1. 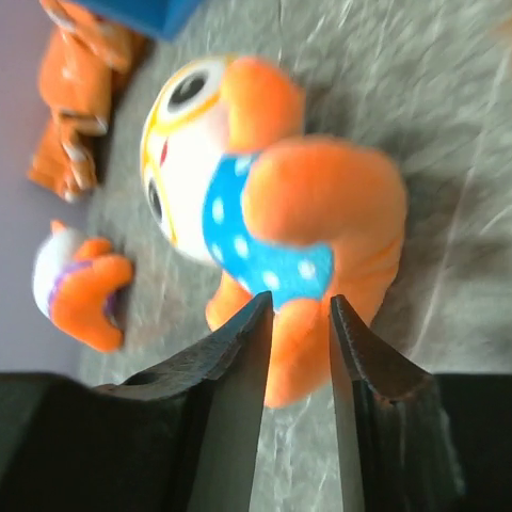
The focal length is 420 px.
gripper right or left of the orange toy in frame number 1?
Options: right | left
right
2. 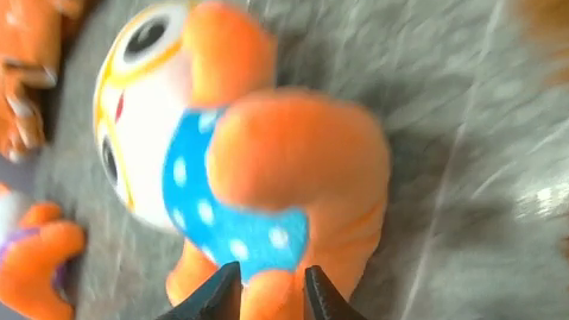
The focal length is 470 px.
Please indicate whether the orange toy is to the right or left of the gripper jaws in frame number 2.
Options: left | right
left
